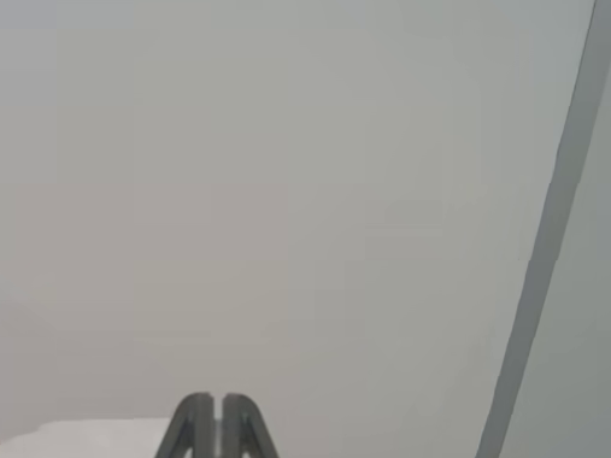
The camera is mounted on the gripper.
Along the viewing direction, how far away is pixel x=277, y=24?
39.6 cm

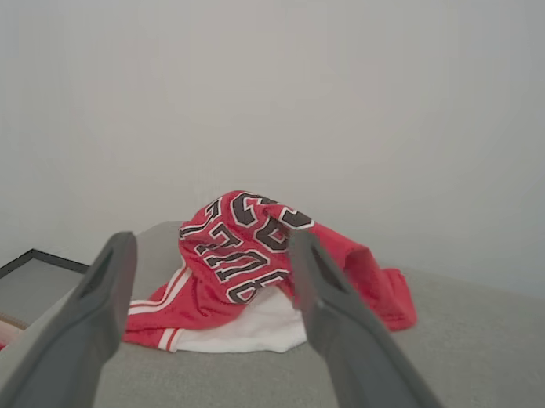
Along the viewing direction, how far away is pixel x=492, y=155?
64.7 cm

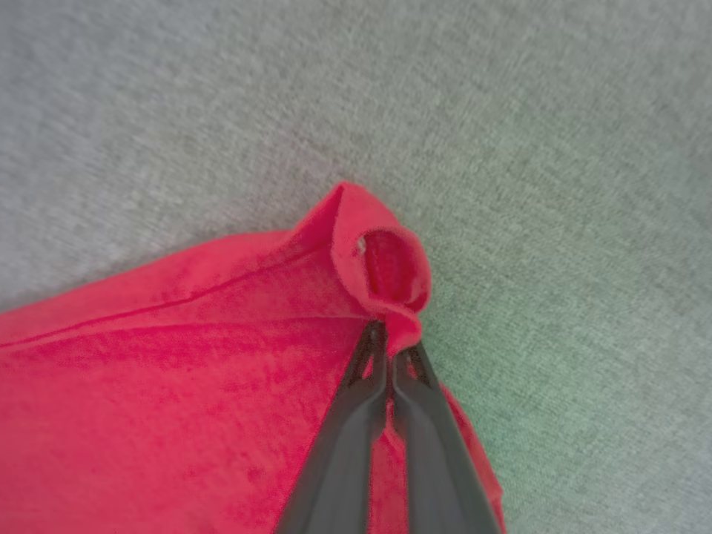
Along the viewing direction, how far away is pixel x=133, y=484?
9.5 cm

